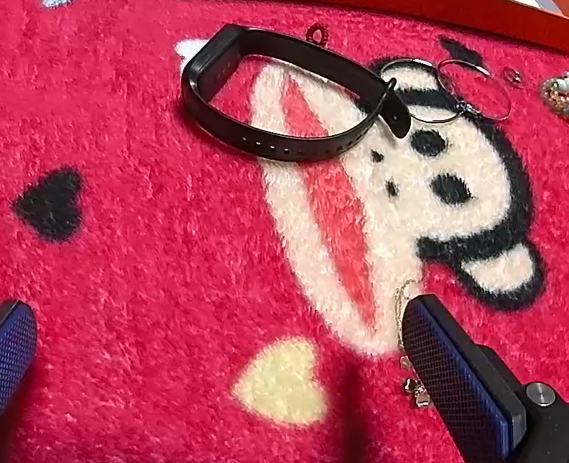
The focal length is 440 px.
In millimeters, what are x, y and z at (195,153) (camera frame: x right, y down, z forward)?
(-37, -32, 180)

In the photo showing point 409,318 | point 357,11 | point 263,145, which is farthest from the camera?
point 357,11

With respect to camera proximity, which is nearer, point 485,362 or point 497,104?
point 485,362

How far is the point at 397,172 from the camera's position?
18.9cm

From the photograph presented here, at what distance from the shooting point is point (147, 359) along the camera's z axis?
0.457ft

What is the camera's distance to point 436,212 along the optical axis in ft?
0.60

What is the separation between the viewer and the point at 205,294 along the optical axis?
15.3 centimetres

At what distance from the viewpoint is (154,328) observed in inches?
5.71

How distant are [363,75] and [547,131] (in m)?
0.12

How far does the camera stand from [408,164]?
192mm

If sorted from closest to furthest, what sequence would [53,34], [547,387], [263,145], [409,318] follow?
[547,387] → [409,318] → [263,145] → [53,34]

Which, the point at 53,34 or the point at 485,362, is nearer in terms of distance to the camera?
the point at 485,362

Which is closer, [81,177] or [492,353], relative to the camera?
[492,353]

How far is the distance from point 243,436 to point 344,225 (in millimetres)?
87

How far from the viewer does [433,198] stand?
0.18m

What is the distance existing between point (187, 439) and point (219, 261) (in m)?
0.07

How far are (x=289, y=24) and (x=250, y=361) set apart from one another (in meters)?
0.18

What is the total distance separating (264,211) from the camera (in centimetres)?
17.1

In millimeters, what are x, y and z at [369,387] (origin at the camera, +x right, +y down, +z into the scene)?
(30, 54, 146)

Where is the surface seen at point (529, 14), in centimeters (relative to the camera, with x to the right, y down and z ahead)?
(17.7, -14.0, 24.6)

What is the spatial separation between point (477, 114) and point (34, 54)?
0.24 m

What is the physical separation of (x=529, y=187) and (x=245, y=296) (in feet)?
0.49

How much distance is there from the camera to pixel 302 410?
139 millimetres
